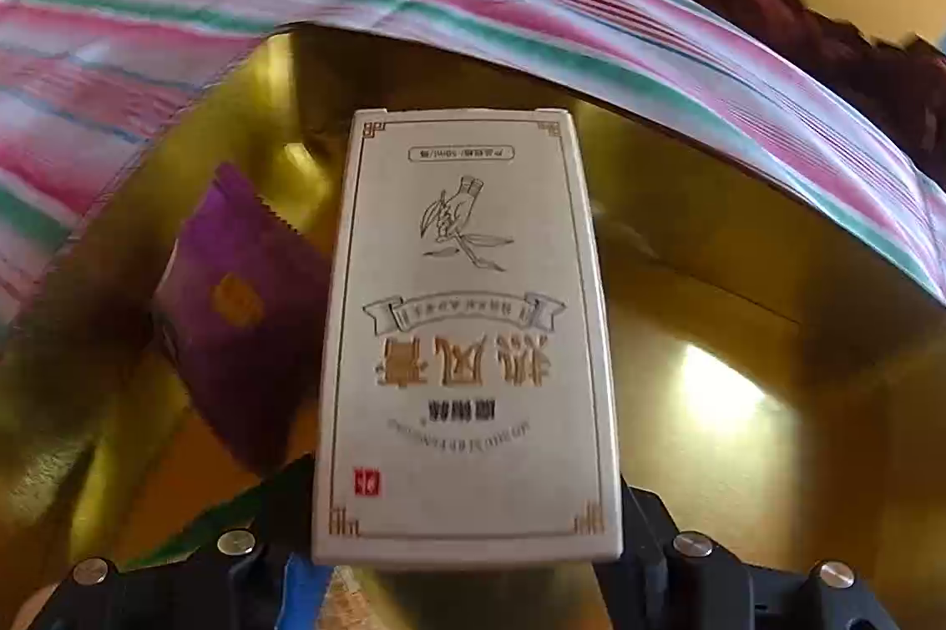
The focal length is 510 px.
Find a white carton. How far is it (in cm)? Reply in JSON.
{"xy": [467, 389], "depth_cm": 8.4}
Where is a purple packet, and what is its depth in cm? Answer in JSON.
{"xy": [240, 299], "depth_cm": 11.0}
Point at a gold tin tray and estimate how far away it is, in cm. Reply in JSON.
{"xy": [796, 396], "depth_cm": 15.8}
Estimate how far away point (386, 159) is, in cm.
10.3
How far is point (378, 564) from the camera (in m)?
0.073
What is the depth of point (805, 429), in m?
0.153
